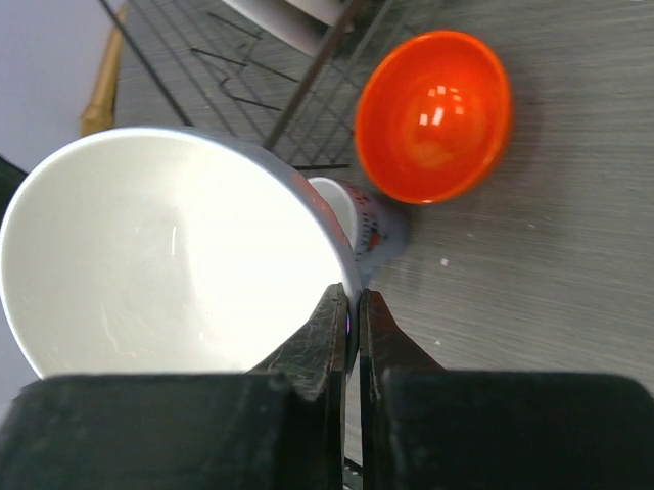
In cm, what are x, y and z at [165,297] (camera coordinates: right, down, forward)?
(-6.4, 2.1, 18.0)

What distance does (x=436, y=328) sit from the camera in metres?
0.337

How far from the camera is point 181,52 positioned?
1.908 ft

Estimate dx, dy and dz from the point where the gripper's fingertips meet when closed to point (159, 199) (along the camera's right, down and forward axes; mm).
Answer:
(-69, -34, 13)

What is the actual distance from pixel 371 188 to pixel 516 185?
0.124m

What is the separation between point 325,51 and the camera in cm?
26.8

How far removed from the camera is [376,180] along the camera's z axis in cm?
30.5

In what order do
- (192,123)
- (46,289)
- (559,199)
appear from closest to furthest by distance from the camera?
1. (46,289)
2. (559,199)
3. (192,123)

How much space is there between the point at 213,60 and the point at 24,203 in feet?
1.471

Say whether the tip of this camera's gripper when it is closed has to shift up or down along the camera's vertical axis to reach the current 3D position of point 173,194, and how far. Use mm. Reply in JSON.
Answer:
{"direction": "up", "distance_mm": 35}

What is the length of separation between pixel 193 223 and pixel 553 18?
270 mm

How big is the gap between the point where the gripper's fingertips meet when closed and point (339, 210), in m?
0.150

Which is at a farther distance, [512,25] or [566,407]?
[512,25]

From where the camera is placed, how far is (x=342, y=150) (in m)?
0.400

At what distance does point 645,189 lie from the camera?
0.246 m

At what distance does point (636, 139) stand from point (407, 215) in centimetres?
16.4

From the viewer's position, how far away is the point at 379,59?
1.221ft

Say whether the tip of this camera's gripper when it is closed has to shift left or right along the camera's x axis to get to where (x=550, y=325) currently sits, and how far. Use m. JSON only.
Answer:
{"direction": "right", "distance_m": 0.139}

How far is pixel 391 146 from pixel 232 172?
0.191 m

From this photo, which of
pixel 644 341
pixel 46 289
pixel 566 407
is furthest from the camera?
pixel 644 341

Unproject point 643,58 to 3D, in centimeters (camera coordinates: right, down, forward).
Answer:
(18.9, -11.2, 24.7)

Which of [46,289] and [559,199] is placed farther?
[559,199]

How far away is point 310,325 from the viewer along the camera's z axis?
0.105m

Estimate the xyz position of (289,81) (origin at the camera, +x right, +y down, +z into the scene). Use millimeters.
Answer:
(-37, -165, 449)

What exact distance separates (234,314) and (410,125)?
0.203 meters

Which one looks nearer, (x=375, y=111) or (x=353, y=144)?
(x=375, y=111)

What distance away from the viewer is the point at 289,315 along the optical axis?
0.169 meters
